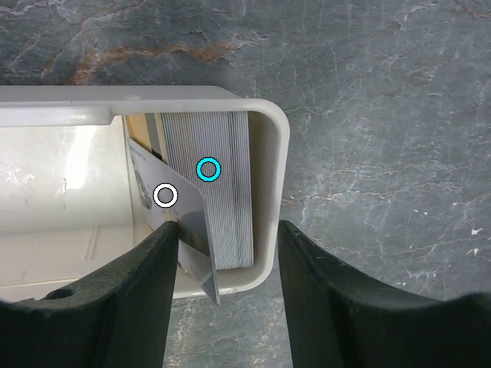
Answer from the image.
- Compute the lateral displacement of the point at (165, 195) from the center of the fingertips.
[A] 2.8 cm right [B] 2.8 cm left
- B
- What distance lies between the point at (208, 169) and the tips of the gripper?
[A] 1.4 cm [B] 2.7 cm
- B
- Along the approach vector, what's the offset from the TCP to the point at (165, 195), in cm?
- 1.2 cm
